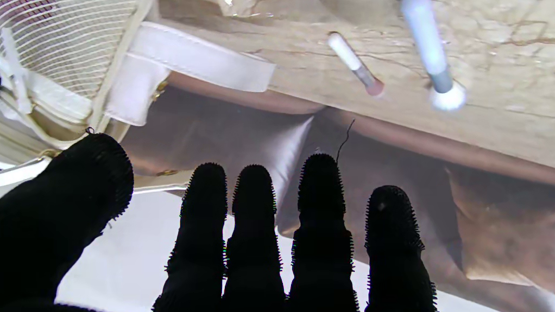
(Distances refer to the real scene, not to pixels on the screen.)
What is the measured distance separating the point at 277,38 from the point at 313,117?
0.228 m

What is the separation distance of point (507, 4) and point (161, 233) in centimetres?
49.0

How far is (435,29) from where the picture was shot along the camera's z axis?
18.6 cm

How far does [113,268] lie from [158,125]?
10.07 inches

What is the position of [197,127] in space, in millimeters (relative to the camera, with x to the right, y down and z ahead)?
(-141, -49, 515)

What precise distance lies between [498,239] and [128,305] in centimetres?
56.4

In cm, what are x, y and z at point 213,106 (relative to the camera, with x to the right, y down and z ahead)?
(-11.5, -8.7, 52.2)

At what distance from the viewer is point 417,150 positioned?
18.59 inches

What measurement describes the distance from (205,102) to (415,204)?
14.94 inches

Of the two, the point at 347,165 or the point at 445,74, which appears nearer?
the point at 445,74

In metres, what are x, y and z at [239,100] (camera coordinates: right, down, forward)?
(-0.068, -0.097, 0.521)

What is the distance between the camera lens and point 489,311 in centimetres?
41.7

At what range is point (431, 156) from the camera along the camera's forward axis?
46.9 centimetres

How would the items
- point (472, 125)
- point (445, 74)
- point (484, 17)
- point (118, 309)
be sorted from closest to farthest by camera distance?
1. point (484, 17)
2. point (445, 74)
3. point (472, 125)
4. point (118, 309)

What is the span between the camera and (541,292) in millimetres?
416

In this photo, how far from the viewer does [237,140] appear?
503 millimetres

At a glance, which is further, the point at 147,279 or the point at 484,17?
the point at 147,279

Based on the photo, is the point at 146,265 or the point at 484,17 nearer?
the point at 484,17

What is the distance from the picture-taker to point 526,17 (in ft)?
0.545

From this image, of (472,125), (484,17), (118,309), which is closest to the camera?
(484,17)

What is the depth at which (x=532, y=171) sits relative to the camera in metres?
0.449

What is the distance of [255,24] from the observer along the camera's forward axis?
269 mm

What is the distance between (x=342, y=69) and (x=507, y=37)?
0.151 metres
